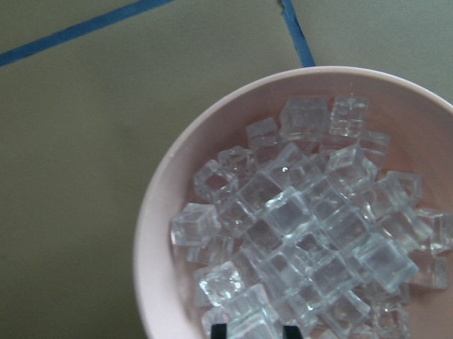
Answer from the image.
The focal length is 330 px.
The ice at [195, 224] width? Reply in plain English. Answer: 3.0 centimetres or so.
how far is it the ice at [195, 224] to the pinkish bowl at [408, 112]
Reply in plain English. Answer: It comes to 13.8 centimetres.
